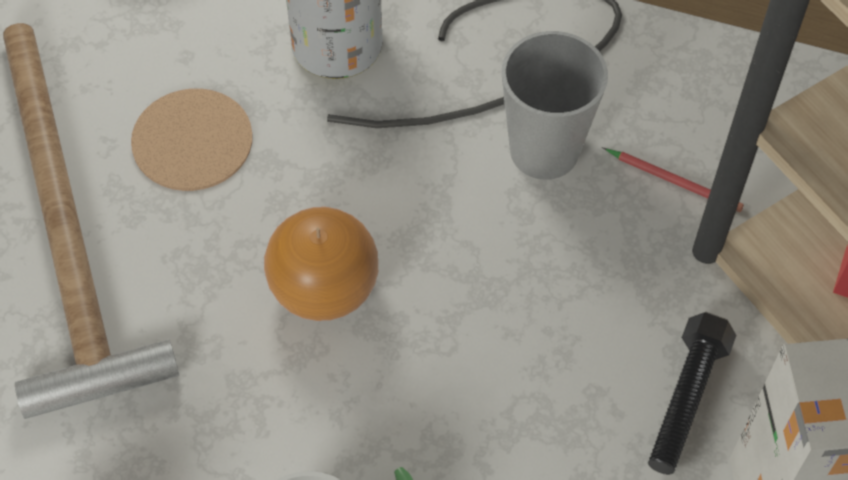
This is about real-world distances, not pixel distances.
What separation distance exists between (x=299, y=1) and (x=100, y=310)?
27.3 cm

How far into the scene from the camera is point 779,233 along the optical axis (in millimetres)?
1122

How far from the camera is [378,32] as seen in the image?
1.189 m

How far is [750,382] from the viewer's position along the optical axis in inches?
42.22

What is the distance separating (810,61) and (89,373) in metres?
0.619

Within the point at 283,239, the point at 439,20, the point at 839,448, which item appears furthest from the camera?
the point at 439,20

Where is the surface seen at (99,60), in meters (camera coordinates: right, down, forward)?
(-0.262, -0.145, 1.215)

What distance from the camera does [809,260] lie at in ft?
3.643

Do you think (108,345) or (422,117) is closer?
(108,345)

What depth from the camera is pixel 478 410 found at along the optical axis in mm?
1060

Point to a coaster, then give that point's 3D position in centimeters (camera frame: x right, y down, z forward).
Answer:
(191,139), at (-18.1, -7.8, 117.1)

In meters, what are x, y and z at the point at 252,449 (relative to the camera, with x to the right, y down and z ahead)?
(-0.119, 0.145, 1.044)

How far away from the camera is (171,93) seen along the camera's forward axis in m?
1.194

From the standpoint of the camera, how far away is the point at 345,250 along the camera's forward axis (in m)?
1.043

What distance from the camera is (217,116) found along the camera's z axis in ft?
3.880

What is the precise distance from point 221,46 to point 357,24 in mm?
135

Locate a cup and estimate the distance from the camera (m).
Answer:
(551, 87), 1.150 m

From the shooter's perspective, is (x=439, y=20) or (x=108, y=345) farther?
(x=439, y=20)

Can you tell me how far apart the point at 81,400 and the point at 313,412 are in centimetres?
16.1
